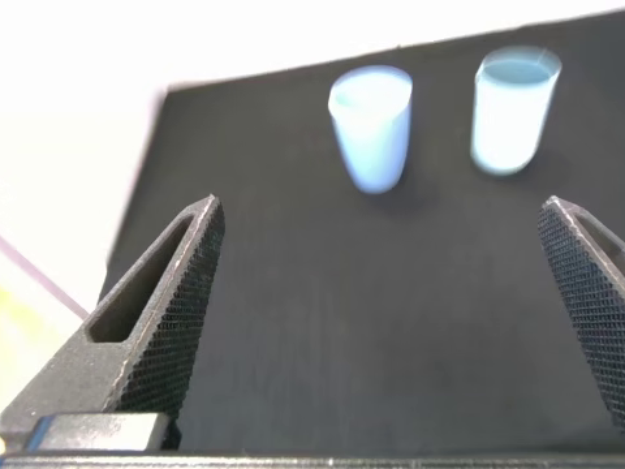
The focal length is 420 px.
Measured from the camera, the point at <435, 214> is 0.424 metres away.
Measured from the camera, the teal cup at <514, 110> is 0.372 metres away.
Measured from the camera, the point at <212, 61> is 0.709 metres away.
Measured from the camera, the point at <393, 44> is 0.662 metres away.
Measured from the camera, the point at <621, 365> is 0.082 metres away.
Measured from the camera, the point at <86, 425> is 0.066 metres away.
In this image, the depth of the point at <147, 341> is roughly 0.082 metres.
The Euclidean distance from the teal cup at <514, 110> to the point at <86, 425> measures 0.403 metres.
